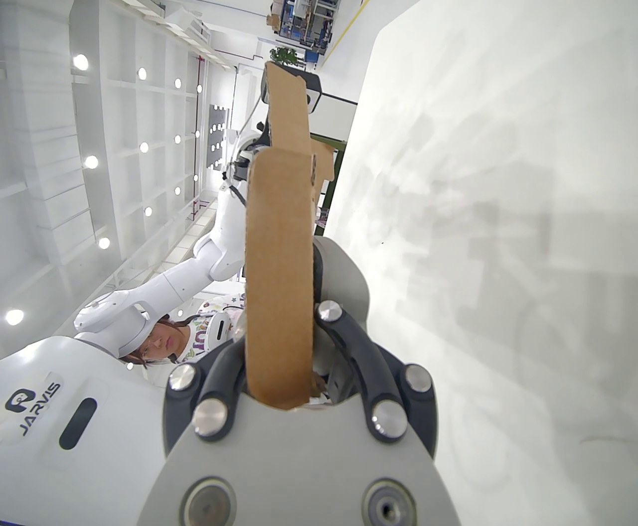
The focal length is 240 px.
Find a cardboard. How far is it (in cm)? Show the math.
Location: (280, 208)
Endpoints: (246, 235), (312, 236)
Size in pixels = √((312 - 246)² + (236 - 235)²) = 66 px
Real size ≈ 2.2 cm
Distance from the camera = focal length × real size / size in pixels = 240 × 2.2 / 66 = 8.0 cm
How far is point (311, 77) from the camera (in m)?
0.270
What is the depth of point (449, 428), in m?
0.190
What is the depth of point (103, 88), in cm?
377.8
